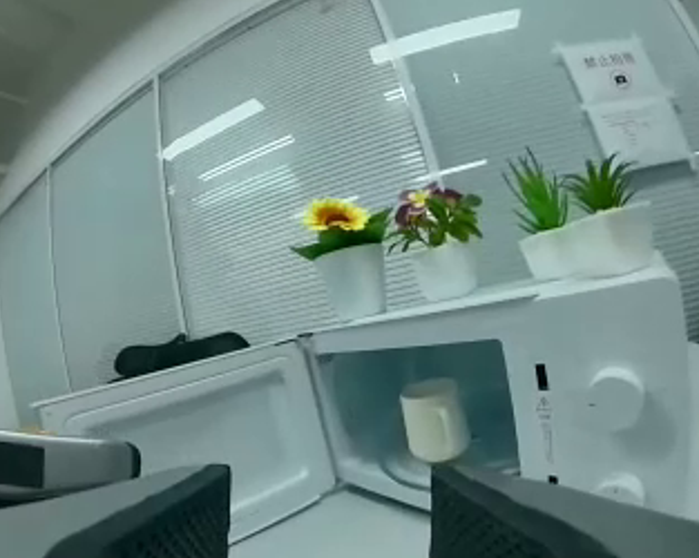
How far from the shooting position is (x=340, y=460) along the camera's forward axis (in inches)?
18.15

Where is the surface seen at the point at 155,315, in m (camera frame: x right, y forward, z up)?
(-0.873, 1.371, -0.159)

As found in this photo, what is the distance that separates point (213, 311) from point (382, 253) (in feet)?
3.29

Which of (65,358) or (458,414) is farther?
(65,358)

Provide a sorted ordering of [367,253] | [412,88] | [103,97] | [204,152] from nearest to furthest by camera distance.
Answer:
[367,253] < [412,88] < [204,152] < [103,97]

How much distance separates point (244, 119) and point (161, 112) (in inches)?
21.14

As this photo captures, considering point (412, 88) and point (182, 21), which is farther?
point (182, 21)

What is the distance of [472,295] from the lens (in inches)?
14.98

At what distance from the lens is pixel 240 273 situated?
1245 millimetres

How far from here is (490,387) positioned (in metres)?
0.56

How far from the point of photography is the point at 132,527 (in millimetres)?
46

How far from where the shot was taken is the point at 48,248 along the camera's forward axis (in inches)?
67.22

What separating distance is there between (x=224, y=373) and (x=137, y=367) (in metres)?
1.02

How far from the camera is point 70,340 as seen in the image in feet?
5.23

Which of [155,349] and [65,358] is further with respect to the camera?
[65,358]

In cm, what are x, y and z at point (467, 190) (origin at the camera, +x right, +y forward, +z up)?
(36.6, 101.0, 27.4)

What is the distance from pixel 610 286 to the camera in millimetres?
182

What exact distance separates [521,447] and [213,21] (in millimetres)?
1999

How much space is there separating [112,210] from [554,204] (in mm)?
1881

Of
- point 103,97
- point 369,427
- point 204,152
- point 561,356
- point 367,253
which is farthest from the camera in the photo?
point 103,97

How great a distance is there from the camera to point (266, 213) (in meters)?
1.22

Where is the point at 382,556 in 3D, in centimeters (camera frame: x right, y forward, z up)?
(4.0, 29.4, -29.6)

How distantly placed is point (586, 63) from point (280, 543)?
146.0 centimetres
